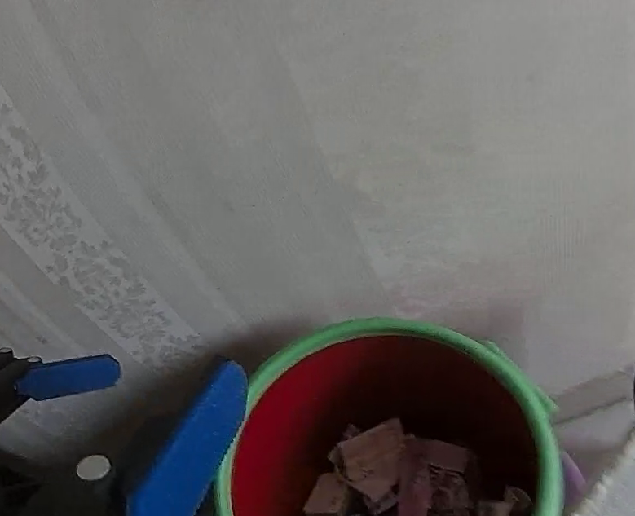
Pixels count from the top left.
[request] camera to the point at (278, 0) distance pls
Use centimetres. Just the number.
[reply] 24.6
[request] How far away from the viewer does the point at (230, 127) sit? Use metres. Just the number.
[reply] 0.304
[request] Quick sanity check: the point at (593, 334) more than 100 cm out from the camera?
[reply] no
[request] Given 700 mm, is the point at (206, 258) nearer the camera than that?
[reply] yes
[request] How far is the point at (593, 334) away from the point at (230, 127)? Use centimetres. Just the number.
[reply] 48.8
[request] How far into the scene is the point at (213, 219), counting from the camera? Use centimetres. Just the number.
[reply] 35.8
